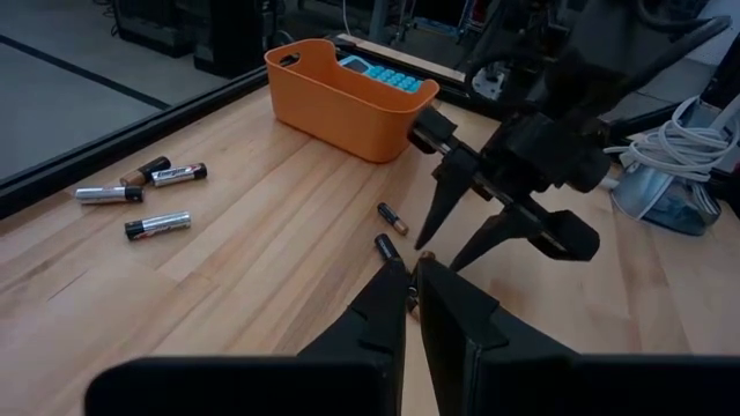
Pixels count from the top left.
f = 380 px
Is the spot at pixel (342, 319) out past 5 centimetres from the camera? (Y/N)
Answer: Y
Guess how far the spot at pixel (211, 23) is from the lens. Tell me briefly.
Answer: It's 222.0 centimetres away.
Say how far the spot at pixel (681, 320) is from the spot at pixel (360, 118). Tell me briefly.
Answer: Around 38.7 centimetres, point to point.
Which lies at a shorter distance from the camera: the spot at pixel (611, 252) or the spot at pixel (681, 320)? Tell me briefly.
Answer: The spot at pixel (681, 320).
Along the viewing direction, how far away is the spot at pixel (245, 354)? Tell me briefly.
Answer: Estimated at 25.6 centimetres.
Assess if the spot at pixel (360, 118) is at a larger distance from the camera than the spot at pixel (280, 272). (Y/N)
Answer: Y
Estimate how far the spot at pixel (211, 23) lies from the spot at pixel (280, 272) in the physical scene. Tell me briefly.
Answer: About 240.8 centimetres.
